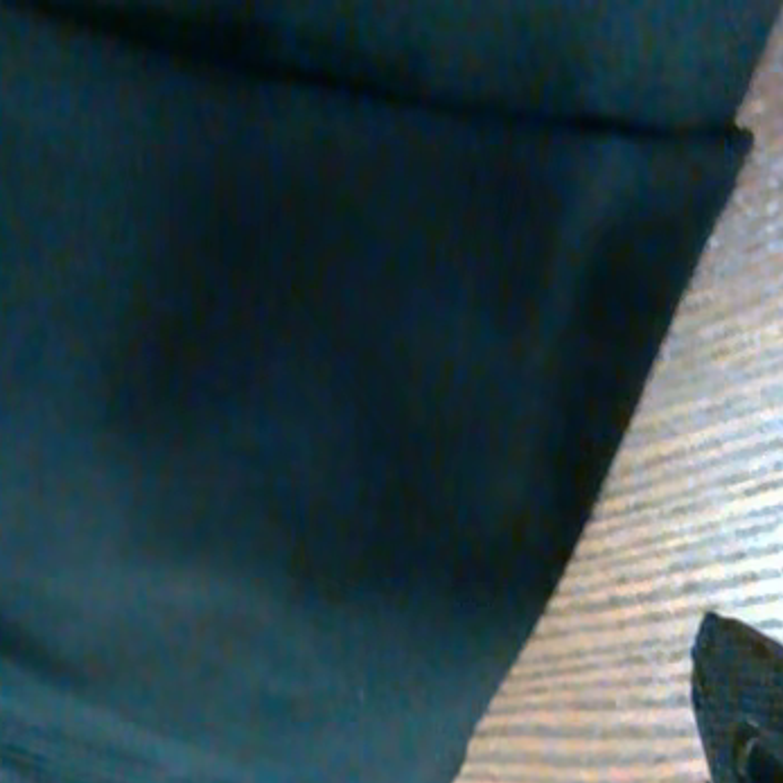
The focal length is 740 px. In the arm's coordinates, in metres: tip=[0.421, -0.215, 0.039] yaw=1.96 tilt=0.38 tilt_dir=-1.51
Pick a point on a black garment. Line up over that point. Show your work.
Black garment: pixel (233, 260)
Going straight down, the gripper lands at: (368, 528)
Offset right in the picture ≈ -0.025 m
Offset up in the picture ≈ 0.047 m
Picture right, in the arm's axes = (cos(yaw), sin(yaw)) = (cos(1.96), sin(1.96)) = (-0.379, 0.925)
Picture up, in the arm's axes = (-sin(yaw), cos(yaw)) = (-0.925, -0.379)
Move = offset right × picture right + offset up × picture up = -0.025 × (-0.379, 0.925) + 0.047 × (-0.925, -0.379) = (-0.034, -0.041) m
Goal = tip + move = (0.421, -0.215) + (-0.034, -0.041) = (0.387, -0.256) m
Distance to move = √((-0.034)² + (-0.041)²) = 0.053 m
Lined up before the move (within 0.02 m)? 0.053 ≥ 0.02, so no
